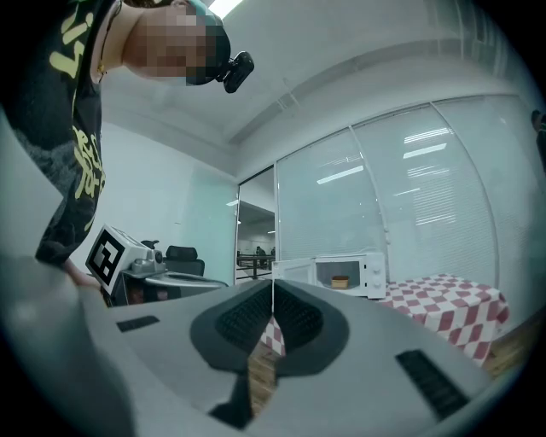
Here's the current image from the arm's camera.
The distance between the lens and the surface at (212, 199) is 2.10 m.
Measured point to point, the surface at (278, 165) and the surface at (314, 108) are 1.14 m apart.
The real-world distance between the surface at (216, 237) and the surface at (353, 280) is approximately 1.91 m.
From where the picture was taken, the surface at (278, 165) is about 1.87 m away.
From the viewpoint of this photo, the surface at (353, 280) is 0.84 m away.
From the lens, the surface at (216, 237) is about 1.98 m away.
